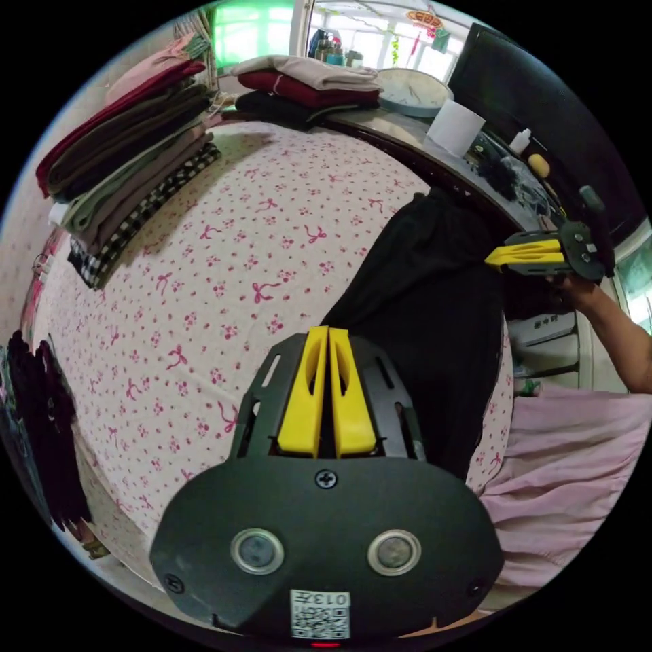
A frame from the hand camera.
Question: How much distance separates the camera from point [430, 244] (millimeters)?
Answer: 267

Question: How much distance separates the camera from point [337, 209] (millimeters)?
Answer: 283

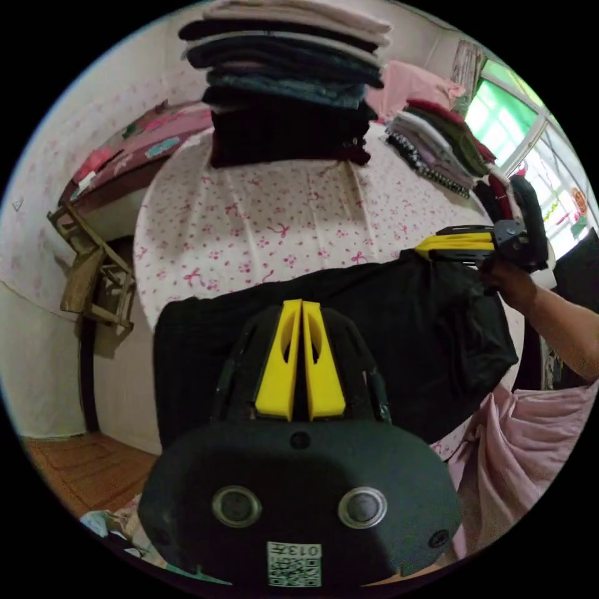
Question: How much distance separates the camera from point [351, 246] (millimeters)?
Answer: 307

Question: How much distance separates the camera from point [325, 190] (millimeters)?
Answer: 351

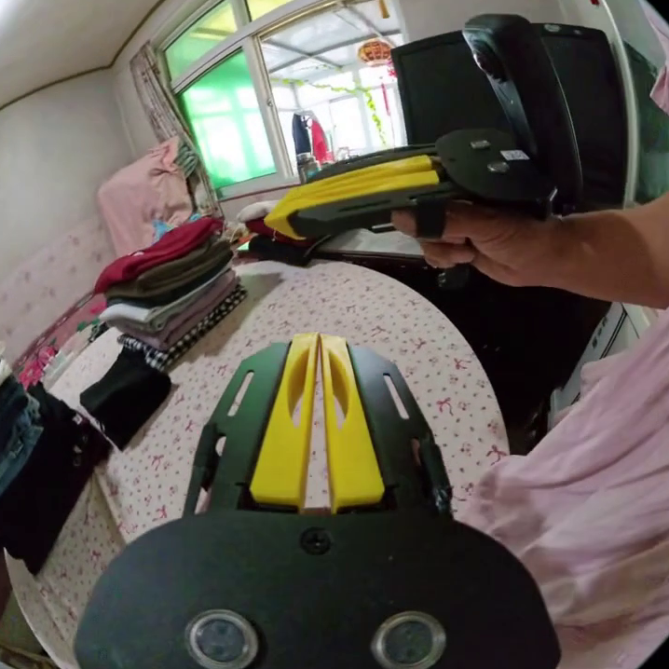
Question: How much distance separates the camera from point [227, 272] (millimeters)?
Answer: 838

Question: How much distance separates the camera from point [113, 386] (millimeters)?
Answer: 504

